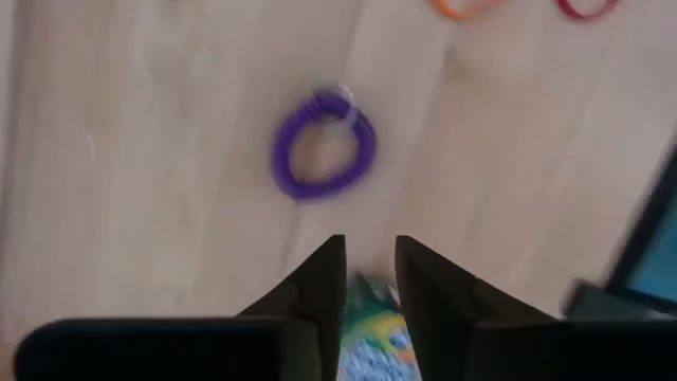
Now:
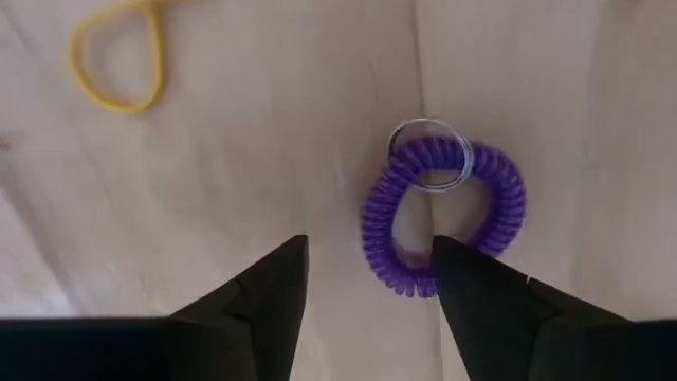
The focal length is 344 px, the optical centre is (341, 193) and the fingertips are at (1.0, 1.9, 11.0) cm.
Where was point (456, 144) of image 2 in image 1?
[349, 106]
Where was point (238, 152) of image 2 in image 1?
[217, 54]
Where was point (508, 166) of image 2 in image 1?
[373, 133]
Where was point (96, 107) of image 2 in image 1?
out of view
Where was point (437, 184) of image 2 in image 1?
[330, 127]
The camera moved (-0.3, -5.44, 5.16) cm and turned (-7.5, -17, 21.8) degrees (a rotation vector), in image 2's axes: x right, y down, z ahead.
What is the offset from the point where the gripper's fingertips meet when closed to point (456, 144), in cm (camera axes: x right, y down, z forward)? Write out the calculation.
Match in image 1: (349, 106)
Lens distortion: small
Without the rotation = (349, 106) rotated by (7.5, 17, -21.8) degrees = (409, 36)
Shift in y = 36 - 144 = -108 px
Pixels from centre = 36 - 193 = -157 px
Depth = (focal length × move down - pixels from centre × move ahead) / shift = (344 × (-5.44) - (-157) × 5.16) / (-108) = (-1871.36 - (-810.12)) / (-108) = -1061.24 / (-108) = 9.8 cm
Right of the camera = (x - centre x) × depth / focal length = (456 - 341) × 9.8 / 344 = 3.3 cm
Down from the camera = (y - centre y) × depth / focal length = (144 - 193) × 9.8 / 344 = -1.4 cm
Offset = (right, down, depth) - fingertips = (3.3, -1.4, 9.8) - (1.0, 1.9, 11.0) = (2.3, -3.3, -1.2) cm
Between the fingers? no
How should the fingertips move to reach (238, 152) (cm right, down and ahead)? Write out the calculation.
Match in image 1: (217, 54)
Lens distortion: small
Without the rotation = (217, 54) rotated by (7.5, 17, -21.8) degrees = (270, 50)
Shift in y = 50 - 152 = -102 px
Pixels from centre = 50 - 193 = -143 px
Depth = (focal length × move down - pixels from centre × move ahead) / shift = (344 × (-5.44) - (-143) × 5.16) / (-102) = (-1871.36 - (-737.88)) / (-102) = -1133.48 / (-102) = 11.1 cm
Right of the camera = (x - centre x) × depth / focal length = (238 - 341) × 11.1 / 344 = -3.3 cm
Down from the camera = (y - centre y) × depth / focal length = (152 - 193) × 11.1 / 344 = -1.3 cm
Offset = (right, down, depth) - fingertips = (-3.3, -1.3, 11.1) - (1.0, 1.9, 11.0) = (-4.3, -3.2, 0.1) cm
Between the fingers? no
